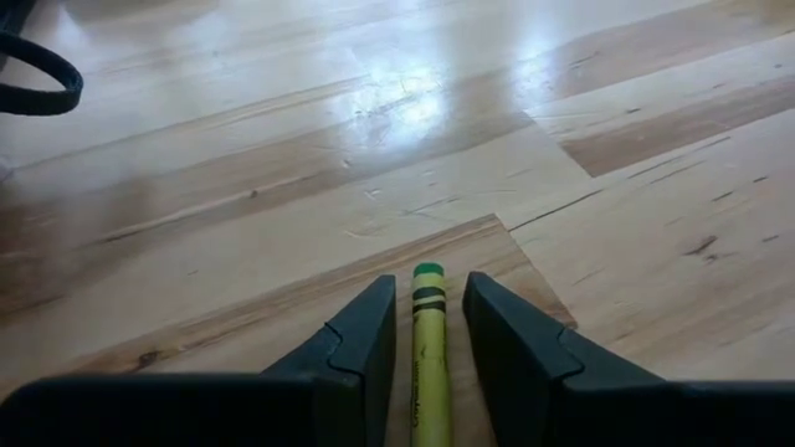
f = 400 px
How far are the tips of the gripper jaws from the yellow pencil @ [429, 361]? [metres] No need to be exact.
0.03 meters
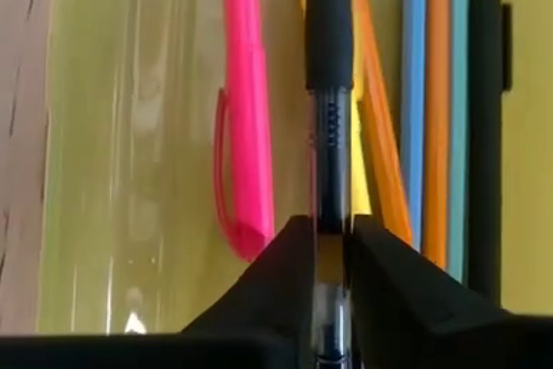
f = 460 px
How far are the tips of the gripper jaws from the black pen @ [327, 26]? [metres] No need to be exact.
0.05 meters
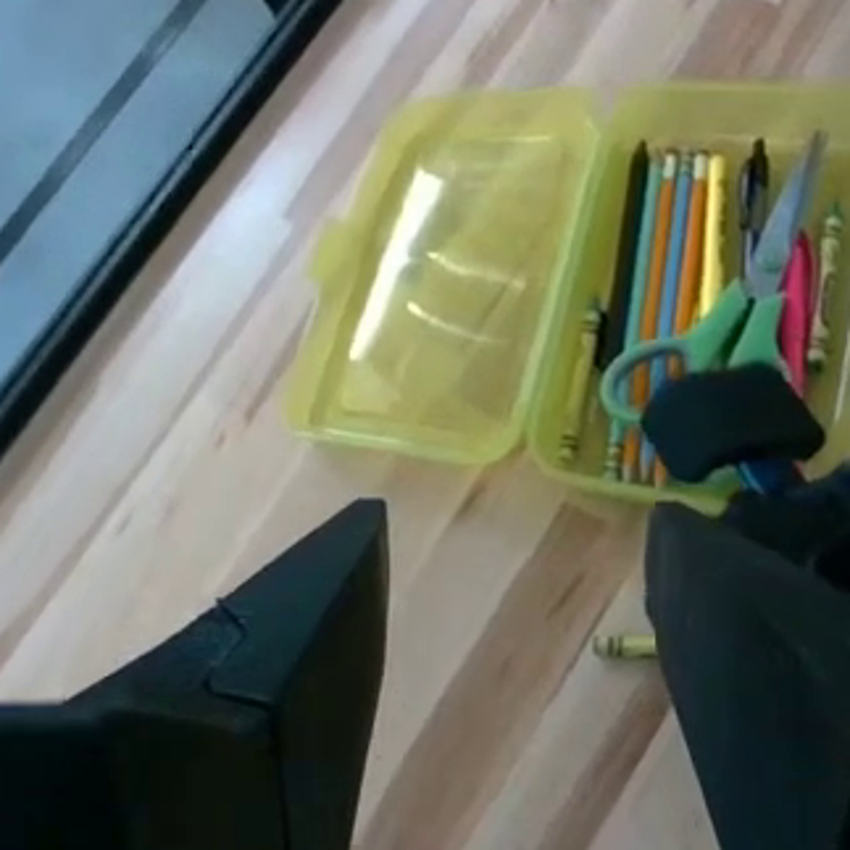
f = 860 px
How far are the tips of the gripper jaws from the red-pink marker @ [798, 314]? [metres] No need to be exact.
0.32 meters
